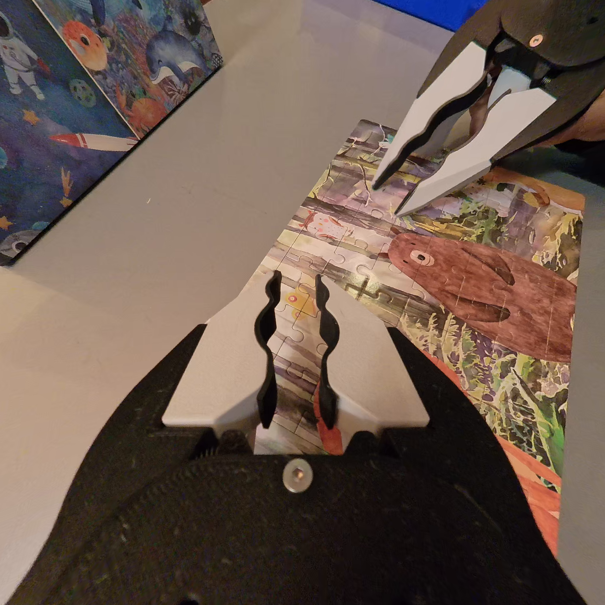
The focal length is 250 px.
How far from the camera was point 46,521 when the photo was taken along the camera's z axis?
126 millimetres

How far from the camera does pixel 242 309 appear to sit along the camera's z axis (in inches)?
4.07

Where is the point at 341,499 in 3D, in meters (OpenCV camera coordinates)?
(0.007, 0.036, 0.047)

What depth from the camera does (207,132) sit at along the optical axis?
247 mm

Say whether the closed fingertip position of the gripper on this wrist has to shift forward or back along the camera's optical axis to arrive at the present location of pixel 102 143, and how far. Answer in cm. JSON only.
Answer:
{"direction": "forward", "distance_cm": 5.9}

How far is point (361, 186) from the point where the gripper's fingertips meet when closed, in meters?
0.12

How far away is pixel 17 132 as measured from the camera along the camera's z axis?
16.9 cm

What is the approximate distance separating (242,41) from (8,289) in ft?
1.21

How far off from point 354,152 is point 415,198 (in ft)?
0.29

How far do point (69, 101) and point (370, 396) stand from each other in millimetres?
285

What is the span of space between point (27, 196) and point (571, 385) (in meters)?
0.39

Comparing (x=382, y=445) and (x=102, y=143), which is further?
(x=102, y=143)

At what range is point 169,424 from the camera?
0.06m

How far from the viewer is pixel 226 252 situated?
0.19 m

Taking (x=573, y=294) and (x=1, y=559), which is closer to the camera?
(x=1, y=559)

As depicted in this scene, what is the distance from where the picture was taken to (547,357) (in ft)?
0.55

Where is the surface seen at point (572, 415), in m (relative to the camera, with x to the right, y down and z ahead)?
(0.164, 0.069, 0.154)

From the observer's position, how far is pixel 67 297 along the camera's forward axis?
0.17 meters

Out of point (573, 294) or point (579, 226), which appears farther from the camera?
point (579, 226)

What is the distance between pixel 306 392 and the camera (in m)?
0.15

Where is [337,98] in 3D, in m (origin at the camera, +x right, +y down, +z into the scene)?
(0.038, -0.220, 0.275)

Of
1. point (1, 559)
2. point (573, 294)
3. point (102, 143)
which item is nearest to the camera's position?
point (1, 559)

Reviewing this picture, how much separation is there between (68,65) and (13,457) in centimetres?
25.8

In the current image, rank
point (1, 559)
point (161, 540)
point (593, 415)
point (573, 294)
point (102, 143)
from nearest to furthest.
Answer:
point (161, 540), point (1, 559), point (593, 415), point (573, 294), point (102, 143)

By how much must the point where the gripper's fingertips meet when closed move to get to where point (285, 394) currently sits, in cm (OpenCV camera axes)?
(-1.0, 7.0, 0.1)

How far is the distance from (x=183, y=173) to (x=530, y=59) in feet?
0.84

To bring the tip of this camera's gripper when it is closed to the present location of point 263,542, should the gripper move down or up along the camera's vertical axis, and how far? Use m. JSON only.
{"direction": "down", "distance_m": 0.054}
